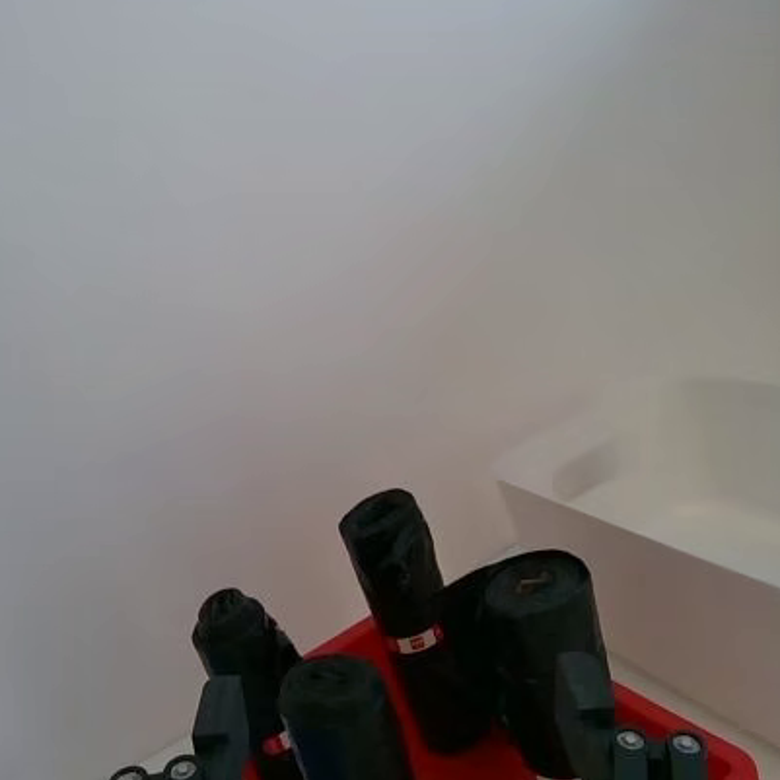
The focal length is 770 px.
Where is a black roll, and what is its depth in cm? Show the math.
Pixel: (337, 710)
Edges: (304, 774), (402, 741)
Span in pixels = √((402 − 304)² + (774 − 741)²) = 103 px
Physical span ≈ 3.8 cm
Depth = focal length × physical span / span in pixels = 770 × 3.8 / 103 = 28.4 cm
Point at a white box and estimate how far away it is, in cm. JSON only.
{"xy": [701, 493], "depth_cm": 60.6}
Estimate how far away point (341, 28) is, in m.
0.513
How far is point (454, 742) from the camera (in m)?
0.443
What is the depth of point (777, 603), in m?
0.340
